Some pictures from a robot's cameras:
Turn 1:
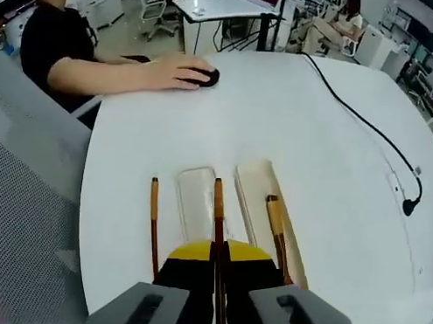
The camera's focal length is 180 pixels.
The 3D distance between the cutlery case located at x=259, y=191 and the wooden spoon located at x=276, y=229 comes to 5.9 centimeters.
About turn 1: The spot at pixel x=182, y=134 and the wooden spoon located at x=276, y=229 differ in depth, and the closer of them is the wooden spoon located at x=276, y=229.
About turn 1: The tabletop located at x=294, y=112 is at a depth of 33.6 centimeters.
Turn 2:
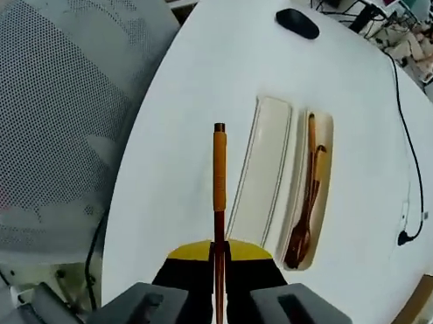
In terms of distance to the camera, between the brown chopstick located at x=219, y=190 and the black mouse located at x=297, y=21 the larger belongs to the black mouse.
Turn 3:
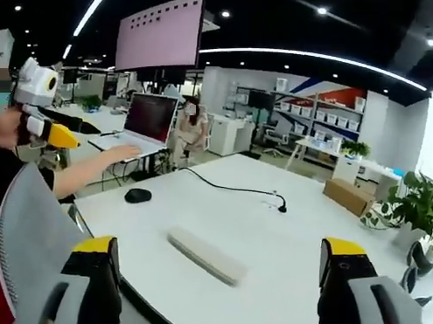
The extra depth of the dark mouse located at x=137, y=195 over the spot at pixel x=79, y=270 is 53.5 centimeters.
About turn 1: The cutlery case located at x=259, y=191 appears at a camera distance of 24.8 centimeters.
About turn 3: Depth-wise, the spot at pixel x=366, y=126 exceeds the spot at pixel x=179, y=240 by 365.0 centimeters.
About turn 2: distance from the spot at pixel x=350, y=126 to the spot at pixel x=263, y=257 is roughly 30.3 centimeters
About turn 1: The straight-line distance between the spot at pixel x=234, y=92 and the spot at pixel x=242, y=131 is 10.6 centimeters.
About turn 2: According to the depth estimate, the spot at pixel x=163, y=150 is 24.5 centimeters from the camera.
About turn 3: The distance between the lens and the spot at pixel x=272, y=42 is 384.4 centimeters.
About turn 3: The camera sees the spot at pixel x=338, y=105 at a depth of 459.8 centimeters.
